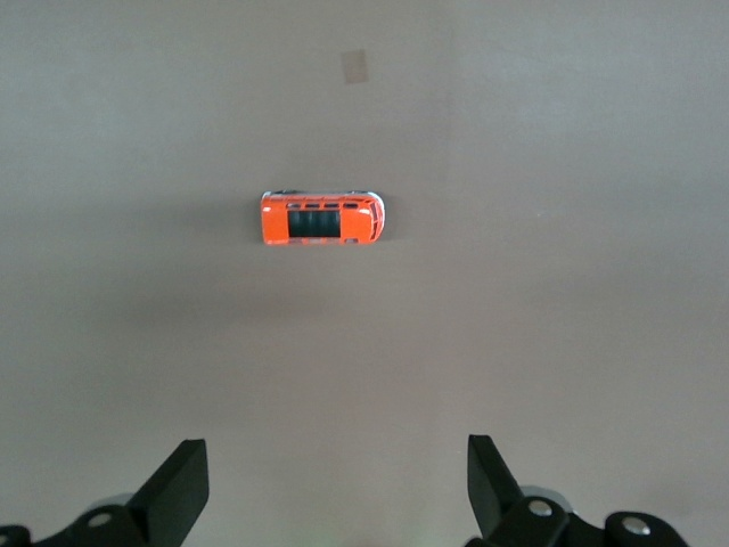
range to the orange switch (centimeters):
no orange switch in view
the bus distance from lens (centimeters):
42.3
